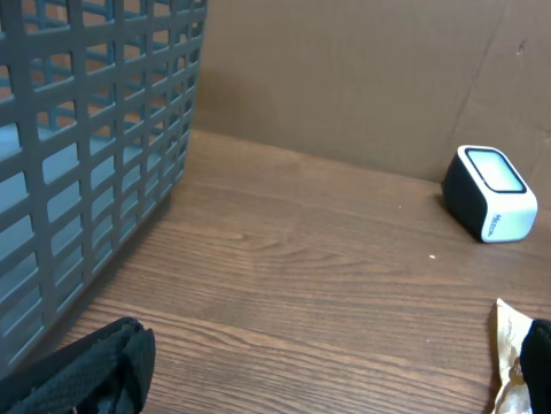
- Gripper-frame vertical error to the basket at (77, 69)?
a: down by 0.054 m
b: up by 0.054 m
- b
- The basket at (77, 69) sits on which side of the fingers, left or right?
a: left
b: right
- a
